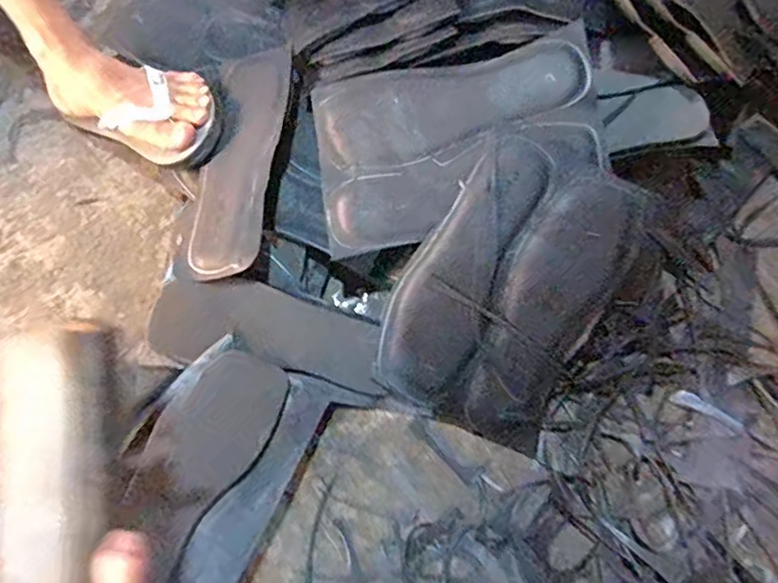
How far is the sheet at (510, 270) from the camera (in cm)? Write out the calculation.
Edge pixels: (595, 130), (442, 419)
Physical size ≈ 32.6 cm
Size in the image = sqrt((595 - 442)^2 + (419 - 130)^2) = 327 px
Focal length ≈ 590 px
Distance = focal length * physical size / size in the image = 590 * 32.6 / 327 = 58.8 cm
